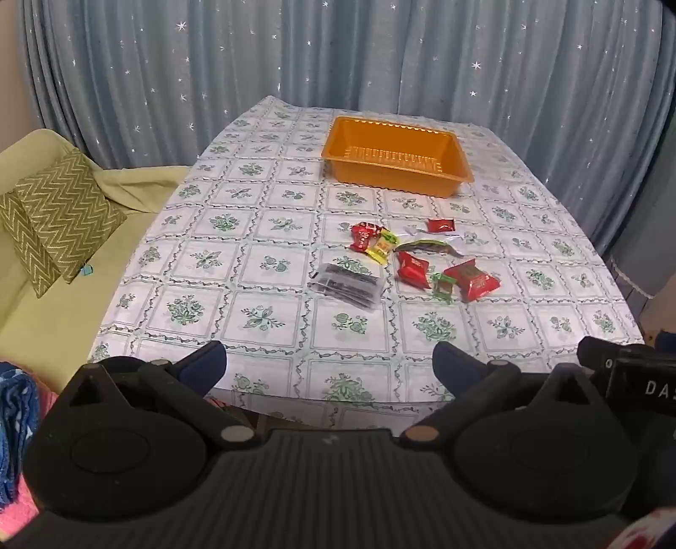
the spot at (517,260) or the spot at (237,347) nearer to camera The spot at (237,347)
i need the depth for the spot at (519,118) 94 cm
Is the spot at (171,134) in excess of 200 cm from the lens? No
